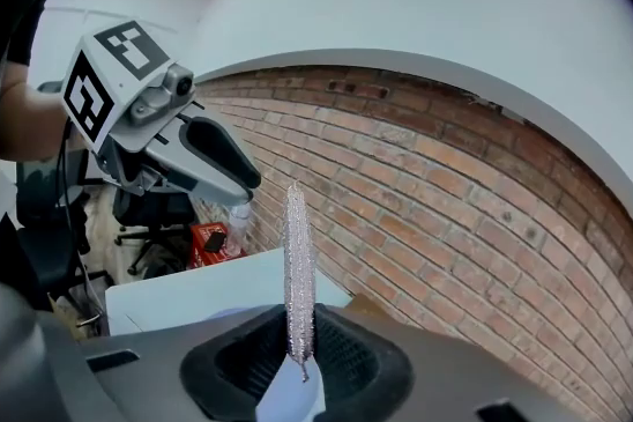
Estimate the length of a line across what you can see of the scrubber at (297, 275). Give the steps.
Real size ≈ 1.9 cm
Edges: (284, 275), (314, 275)
Size in the image = 314 - 284 = 30 px
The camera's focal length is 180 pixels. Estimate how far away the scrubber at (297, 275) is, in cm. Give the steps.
Depth = focal length · real size / size in the image = 180 · 1.9 / 30 = 11.4 cm
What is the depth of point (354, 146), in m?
0.510
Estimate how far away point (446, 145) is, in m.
0.350
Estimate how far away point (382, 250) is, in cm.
47.5
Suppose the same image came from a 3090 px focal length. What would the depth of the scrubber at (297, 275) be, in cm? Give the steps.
Depth = focal length · real size / size in the image = 3090 · 1.9 / 30 = 195.7 cm
